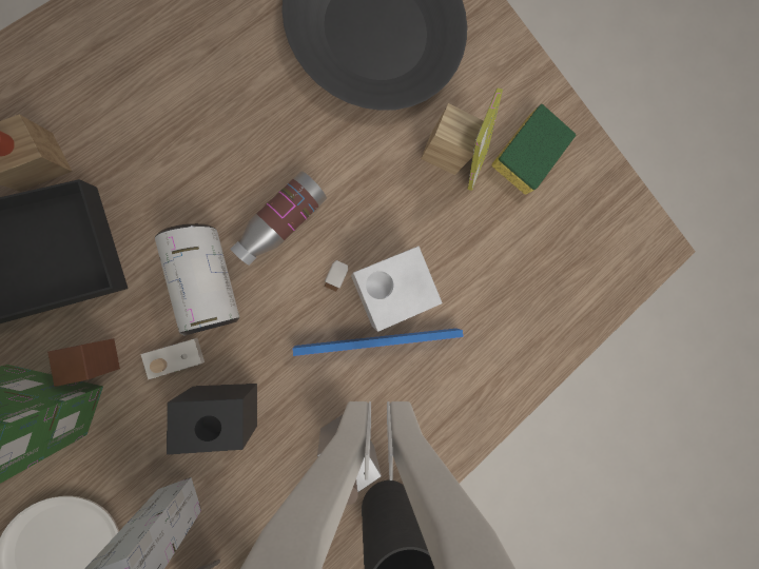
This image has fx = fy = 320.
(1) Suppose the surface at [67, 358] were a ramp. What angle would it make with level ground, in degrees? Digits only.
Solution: 0
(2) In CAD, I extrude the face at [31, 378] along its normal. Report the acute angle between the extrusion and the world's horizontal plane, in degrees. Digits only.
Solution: 0
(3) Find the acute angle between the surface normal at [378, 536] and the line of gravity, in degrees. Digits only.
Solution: 88
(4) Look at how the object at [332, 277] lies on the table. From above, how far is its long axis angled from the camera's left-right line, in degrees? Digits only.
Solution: 66
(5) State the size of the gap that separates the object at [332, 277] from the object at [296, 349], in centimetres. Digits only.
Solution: 6.7
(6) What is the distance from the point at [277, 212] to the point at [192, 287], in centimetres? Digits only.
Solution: 12.8
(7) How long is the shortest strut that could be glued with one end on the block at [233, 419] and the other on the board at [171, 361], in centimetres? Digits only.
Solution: 2.5
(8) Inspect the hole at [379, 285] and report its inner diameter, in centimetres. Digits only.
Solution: 3.4
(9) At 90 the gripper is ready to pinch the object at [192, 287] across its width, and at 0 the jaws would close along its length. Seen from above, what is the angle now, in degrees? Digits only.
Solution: 75
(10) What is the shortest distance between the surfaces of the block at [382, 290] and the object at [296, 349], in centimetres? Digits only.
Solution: 1.5
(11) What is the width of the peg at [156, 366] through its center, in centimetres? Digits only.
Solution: 1.7
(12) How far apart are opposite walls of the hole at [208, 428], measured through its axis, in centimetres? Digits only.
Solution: 2.8
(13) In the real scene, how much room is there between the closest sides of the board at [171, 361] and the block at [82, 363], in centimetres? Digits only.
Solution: 3.1
